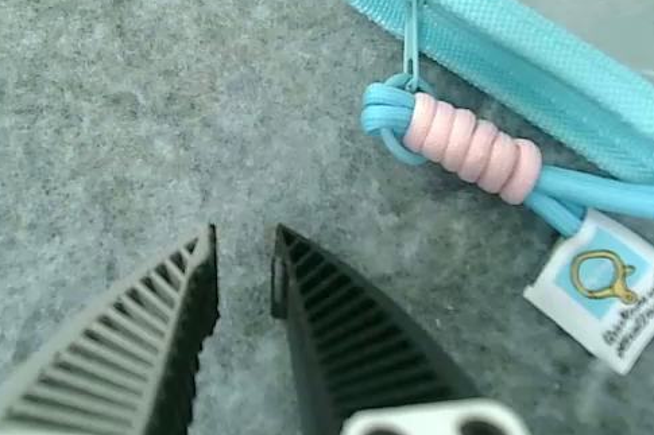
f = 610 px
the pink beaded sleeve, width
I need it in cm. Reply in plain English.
roughly 1.4 cm
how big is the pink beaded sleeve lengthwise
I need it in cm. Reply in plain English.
Best guess, 3.2 cm.
